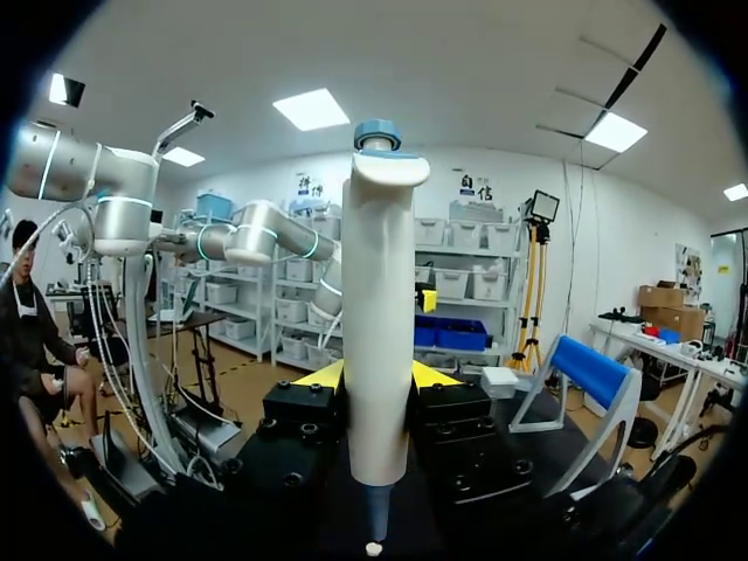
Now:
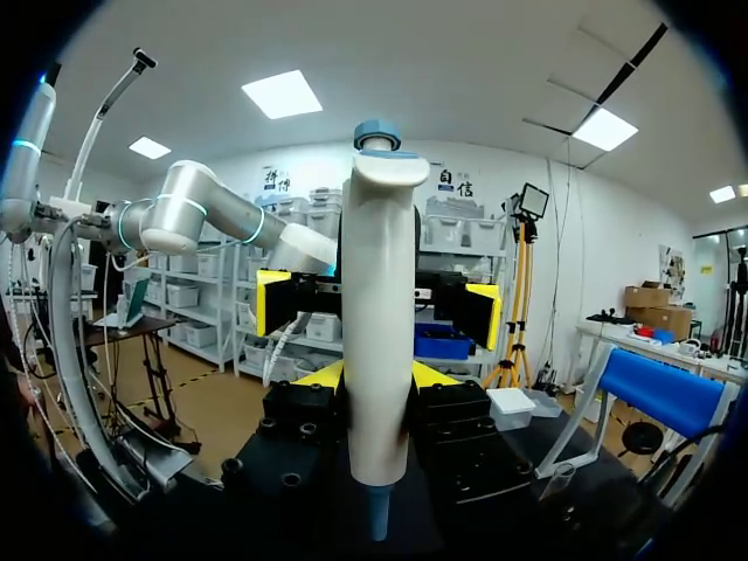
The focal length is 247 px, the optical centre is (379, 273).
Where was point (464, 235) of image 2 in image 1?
[482, 237]
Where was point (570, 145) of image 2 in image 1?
[584, 148]
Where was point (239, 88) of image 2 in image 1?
[270, 105]
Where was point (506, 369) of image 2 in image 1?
[518, 361]
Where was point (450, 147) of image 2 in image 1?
[470, 153]
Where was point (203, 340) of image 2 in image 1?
[242, 333]
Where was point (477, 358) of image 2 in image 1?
[494, 350]
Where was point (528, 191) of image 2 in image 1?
[539, 197]
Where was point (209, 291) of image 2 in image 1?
[248, 289]
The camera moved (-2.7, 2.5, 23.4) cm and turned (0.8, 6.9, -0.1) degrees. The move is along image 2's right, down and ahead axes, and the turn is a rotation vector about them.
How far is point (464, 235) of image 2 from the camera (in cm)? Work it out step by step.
Same point in image 1: (482, 237)
Lens distortion: too large to triangulate
Depth ≈ 182.8 cm
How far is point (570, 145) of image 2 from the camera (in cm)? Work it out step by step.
Same point in image 1: (584, 148)
Lens distortion: too large to triangulate
Depth ≈ 176.2 cm
